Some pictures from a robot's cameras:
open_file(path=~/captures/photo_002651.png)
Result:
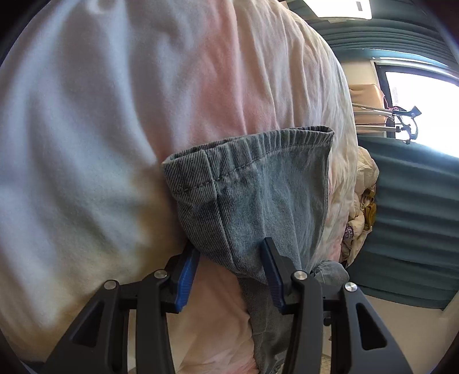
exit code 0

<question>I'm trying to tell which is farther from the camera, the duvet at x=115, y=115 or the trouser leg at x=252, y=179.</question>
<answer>The trouser leg</answer>
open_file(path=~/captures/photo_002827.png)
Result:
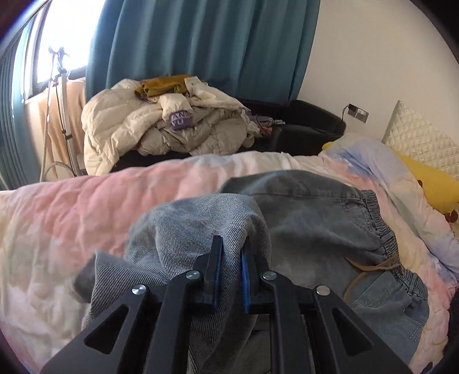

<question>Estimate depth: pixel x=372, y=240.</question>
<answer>248 mm</answer>
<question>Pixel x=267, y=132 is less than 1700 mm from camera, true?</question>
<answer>Yep</answer>
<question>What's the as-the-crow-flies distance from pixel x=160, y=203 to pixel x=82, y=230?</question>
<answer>134 mm</answer>
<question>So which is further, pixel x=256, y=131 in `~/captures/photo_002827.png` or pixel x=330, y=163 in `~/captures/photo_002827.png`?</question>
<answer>Pixel x=256, y=131 in `~/captures/photo_002827.png`</answer>
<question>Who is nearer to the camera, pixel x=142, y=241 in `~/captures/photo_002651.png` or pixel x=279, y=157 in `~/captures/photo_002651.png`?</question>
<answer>Pixel x=142, y=241 in `~/captures/photo_002651.png`</answer>
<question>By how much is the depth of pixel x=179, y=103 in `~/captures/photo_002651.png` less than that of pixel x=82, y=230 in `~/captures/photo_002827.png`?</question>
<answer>109 mm</answer>
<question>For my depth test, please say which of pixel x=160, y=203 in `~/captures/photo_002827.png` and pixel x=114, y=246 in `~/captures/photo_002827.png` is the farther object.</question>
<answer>Pixel x=160, y=203 in `~/captures/photo_002827.png`</answer>
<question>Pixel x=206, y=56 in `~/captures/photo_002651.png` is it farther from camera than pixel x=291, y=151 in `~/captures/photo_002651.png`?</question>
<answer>Nope</answer>
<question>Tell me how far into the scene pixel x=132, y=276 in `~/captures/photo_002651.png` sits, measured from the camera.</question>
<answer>78 mm</answer>
